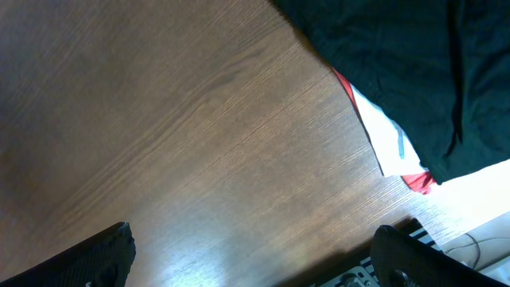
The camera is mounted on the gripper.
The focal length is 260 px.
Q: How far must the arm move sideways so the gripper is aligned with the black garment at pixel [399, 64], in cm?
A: 16.6 centimeters right
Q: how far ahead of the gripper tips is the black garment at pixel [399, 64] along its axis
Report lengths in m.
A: 0.233 meters
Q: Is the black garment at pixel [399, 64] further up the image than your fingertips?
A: yes
